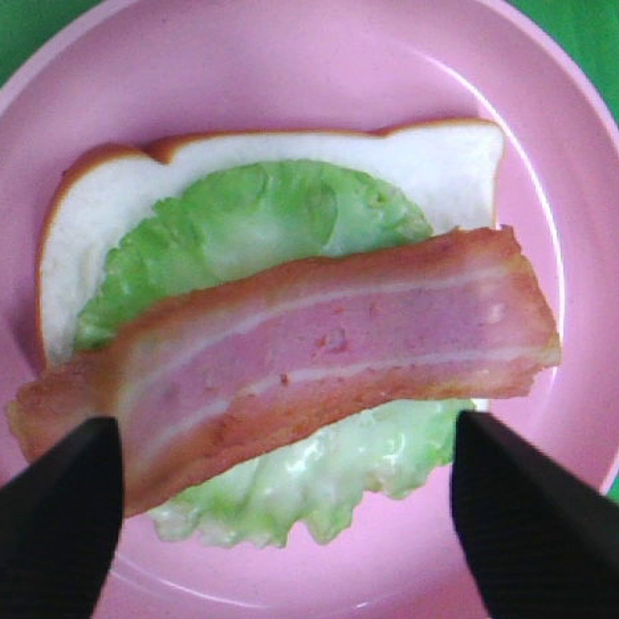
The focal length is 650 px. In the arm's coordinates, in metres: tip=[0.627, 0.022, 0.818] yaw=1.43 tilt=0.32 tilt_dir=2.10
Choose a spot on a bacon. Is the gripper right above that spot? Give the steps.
Bacon: at (227, 371)
Where the gripper would land: (232, 378)
Offset right in the picture ≈ -0.001 m
Offset up in the picture ≈ 0.002 m
Picture right, in the arm's axes = (cos(yaw), sin(yaw)) = (cos(1.43), sin(1.43)) = (0.140, 0.990)
Picture up, in the arm's axes = (-sin(yaw), cos(yaw)) = (-0.990, 0.140)
Move = offset right × picture right + offset up × picture up = -0.001 × (0.140, 0.990) + 0.002 × (-0.990, 0.140) = (-0.002, -0.001) m
Target = tip + move = (0.627, 0.022) + (-0.002, -0.001) = (0.625, 0.021) m
Length of the move = √((-0.002)² + (-0.001)²) = 0.002 m
Lined up (within 0.02 m)? 0.002 < 0.02, so yes
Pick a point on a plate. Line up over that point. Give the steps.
Plate: at (138, 72)
Where the gripper would land: (232, 378)
Offset right in the picture ≈ -0.022 m
Offset up in the picture ≈ 0.078 m
Picture right, in the arm's axes = (cos(yaw), sin(yaw)) = (cos(1.43), sin(1.43)) = (0.140, 0.990)
Picture up, in the arm's axes = (-sin(yaw), cos(yaw)) = (-0.990, 0.140)
Move = offset right × picture right + offset up × picture up = -0.022 × (0.140, 0.990) + 0.078 × (-0.990, 0.140) = (-0.080, -0.011) m
Target = tip + move = (0.627, 0.022) + (-0.080, -0.011) = (0.547, 0.011) m
Length of the move = √((-0.080)² + (-0.011)²) = 0.081 m
Lined up before moving (within 0.02 m)? 0.081 ≥ 0.02, so no
